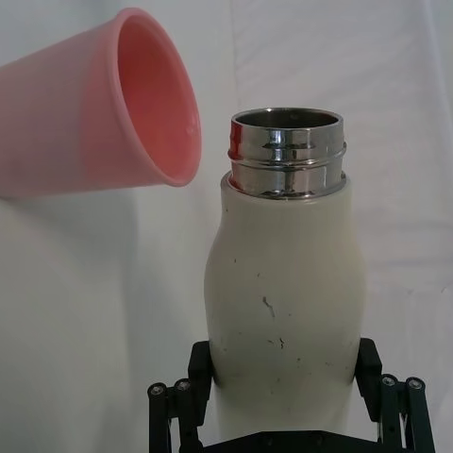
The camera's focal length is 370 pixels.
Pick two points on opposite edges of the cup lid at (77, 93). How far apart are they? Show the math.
True size: about 5.6 cm
Endpoints: (73, 37), (85, 191)
Apparent size = sqrt((85 - 73)^2 + (191 - 37)^2) = 154 px
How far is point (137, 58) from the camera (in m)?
0.162
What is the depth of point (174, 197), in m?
0.328
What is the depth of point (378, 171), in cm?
50.3
